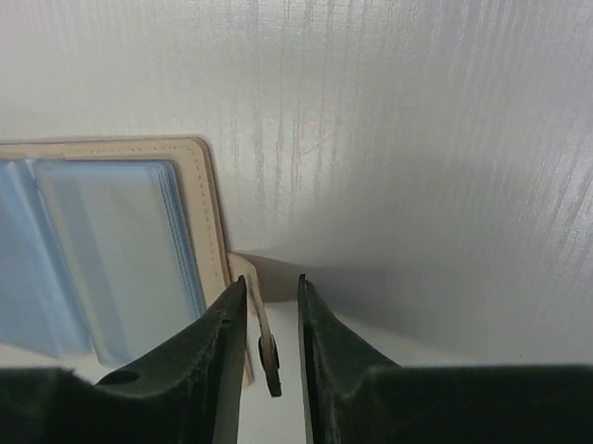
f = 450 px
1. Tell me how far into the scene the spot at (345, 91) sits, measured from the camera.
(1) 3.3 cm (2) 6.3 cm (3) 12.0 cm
(3) 12.0 cm
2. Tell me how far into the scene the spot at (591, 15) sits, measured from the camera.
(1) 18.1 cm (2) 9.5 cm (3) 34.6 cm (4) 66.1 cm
(2) 9.5 cm
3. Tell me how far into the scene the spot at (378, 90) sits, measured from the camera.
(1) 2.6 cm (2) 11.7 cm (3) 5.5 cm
(2) 11.7 cm
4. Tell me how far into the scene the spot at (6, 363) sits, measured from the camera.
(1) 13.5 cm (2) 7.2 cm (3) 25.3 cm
(3) 25.3 cm
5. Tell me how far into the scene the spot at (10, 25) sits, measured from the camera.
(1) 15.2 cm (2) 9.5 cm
(1) 15.2 cm
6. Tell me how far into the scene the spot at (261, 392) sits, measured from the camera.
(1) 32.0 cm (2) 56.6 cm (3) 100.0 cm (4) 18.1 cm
(4) 18.1 cm
